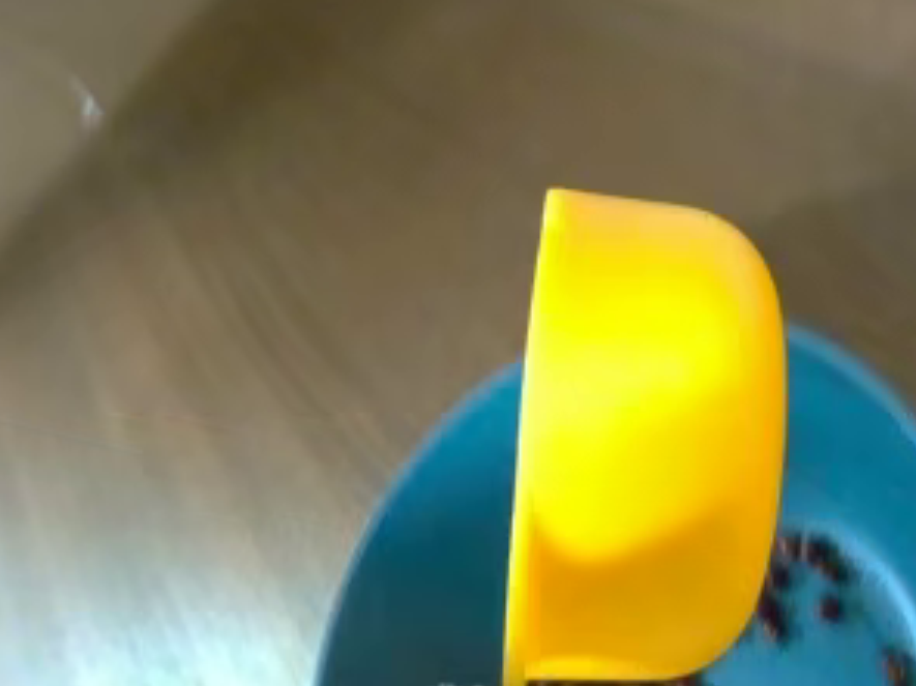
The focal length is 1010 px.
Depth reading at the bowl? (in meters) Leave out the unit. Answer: 0.279
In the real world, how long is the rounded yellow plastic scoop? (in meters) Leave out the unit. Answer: 0.054
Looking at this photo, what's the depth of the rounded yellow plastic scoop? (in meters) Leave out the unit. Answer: 0.106
